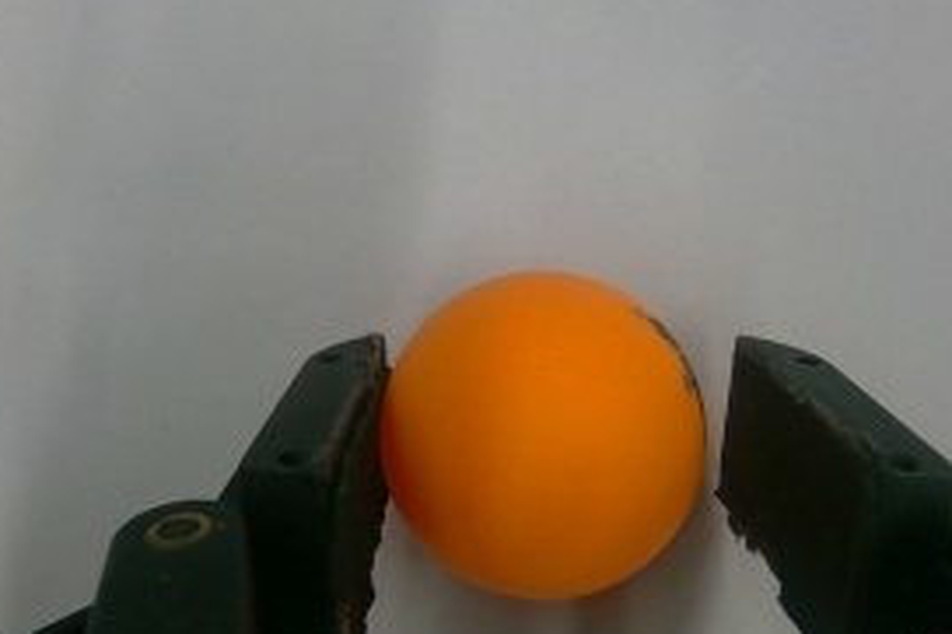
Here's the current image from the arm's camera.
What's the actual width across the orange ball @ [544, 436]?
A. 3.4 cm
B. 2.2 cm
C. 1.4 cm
A
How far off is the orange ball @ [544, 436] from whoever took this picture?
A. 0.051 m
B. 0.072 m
B
